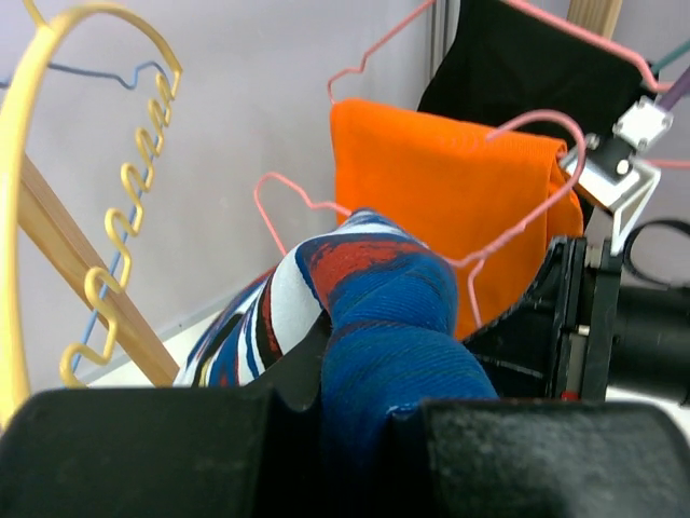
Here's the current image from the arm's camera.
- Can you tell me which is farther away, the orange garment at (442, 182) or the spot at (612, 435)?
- The orange garment at (442, 182).
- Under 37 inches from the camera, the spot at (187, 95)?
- Yes.
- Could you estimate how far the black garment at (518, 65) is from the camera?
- 414 millimeters.
